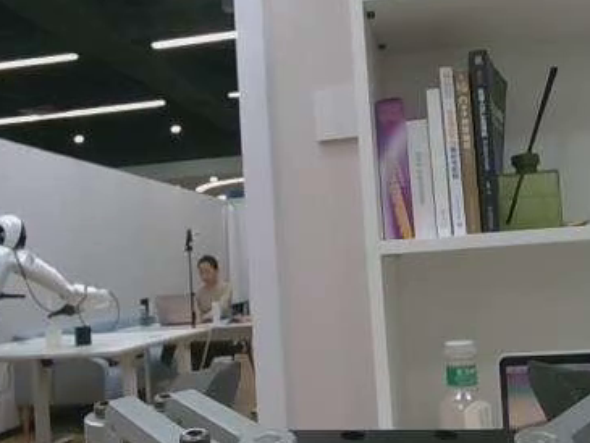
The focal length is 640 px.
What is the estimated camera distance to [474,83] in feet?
2.790

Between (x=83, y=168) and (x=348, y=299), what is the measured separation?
15.325 ft

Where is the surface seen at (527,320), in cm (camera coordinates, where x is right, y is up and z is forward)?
(37.2, -15.9, 98.4)

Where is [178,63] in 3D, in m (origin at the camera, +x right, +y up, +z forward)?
(-1.240, 1.693, 6.943)

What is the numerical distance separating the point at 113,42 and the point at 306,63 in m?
5.655

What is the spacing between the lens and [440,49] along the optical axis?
103.3cm

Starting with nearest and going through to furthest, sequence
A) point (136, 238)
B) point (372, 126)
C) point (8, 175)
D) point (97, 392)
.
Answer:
point (372, 126), point (97, 392), point (8, 175), point (136, 238)

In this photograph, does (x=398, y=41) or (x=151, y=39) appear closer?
(x=398, y=41)

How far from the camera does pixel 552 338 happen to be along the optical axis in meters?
0.974

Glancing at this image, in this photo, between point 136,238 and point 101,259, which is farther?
point 136,238

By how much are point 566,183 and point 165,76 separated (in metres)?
6.179

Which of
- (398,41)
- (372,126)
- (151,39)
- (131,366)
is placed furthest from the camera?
(151,39)

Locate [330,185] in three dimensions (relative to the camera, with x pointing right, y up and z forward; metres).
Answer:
(0.061, 0.062, 1.087)

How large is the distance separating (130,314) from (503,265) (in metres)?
4.729

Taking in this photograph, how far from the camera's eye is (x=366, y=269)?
106.3 centimetres

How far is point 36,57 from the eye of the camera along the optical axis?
258.79 inches

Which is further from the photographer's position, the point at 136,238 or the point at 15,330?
the point at 136,238

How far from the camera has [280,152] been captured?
1113 millimetres

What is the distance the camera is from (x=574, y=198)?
98.0 cm

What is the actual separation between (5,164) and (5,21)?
2.515 m

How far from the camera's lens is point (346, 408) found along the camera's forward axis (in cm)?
105.8

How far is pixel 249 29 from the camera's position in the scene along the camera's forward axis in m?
1.131

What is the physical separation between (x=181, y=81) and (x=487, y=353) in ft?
20.488
